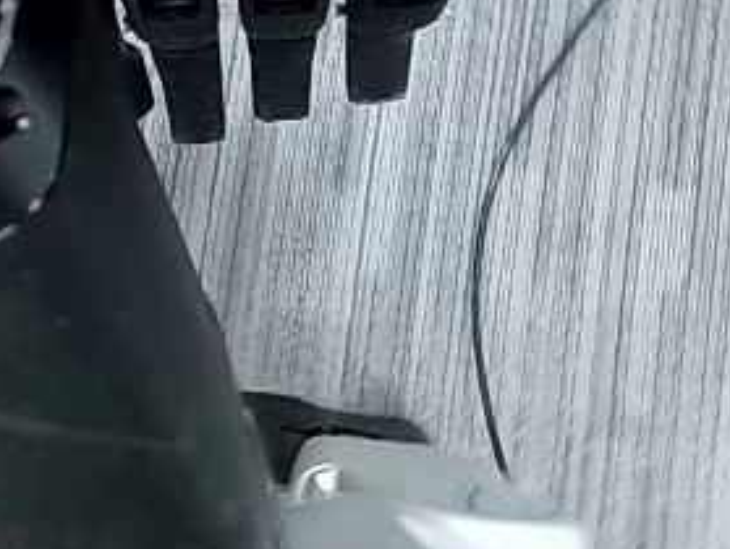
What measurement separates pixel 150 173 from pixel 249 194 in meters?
0.514

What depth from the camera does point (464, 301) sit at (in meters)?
0.613

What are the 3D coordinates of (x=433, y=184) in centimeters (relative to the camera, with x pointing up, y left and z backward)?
(6.8, -4.9, -60.9)

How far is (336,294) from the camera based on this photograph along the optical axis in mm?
602

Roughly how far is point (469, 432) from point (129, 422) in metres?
0.544

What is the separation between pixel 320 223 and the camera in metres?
0.599

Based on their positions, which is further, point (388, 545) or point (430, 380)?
point (430, 380)

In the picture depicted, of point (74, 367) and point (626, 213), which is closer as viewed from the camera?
point (74, 367)

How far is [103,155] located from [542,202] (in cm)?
56.7

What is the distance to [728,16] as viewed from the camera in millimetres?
633

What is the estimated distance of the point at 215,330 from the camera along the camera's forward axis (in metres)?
0.102

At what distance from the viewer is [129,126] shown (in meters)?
0.078

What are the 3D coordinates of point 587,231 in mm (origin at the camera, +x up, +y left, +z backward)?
(34, -156, -623)

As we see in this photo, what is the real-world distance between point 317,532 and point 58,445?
0.173 meters

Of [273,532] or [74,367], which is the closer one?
[74,367]

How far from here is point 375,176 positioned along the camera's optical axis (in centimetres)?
60.4

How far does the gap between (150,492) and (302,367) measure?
0.507 m

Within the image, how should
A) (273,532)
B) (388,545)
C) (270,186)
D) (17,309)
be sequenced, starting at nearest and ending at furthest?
(17,309)
(273,532)
(388,545)
(270,186)

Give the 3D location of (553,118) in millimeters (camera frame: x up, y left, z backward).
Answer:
(116, -135, -619)

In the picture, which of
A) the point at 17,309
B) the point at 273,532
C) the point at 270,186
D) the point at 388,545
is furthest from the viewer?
the point at 270,186

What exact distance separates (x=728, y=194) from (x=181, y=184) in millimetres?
392

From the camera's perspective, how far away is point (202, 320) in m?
0.096

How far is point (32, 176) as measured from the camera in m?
0.068
